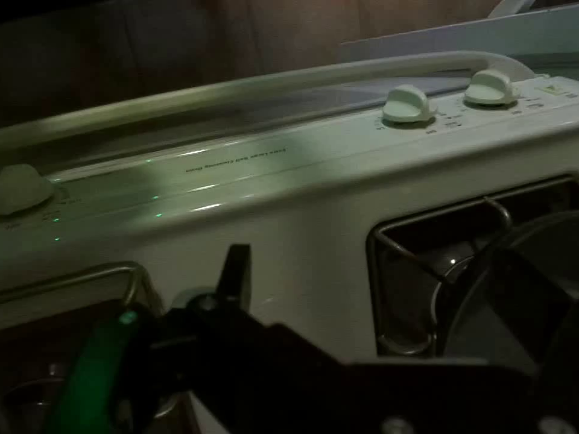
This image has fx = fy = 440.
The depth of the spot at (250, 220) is 34 cm.
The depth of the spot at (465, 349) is 37 cm.
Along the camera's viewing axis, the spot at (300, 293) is 37 cm out.
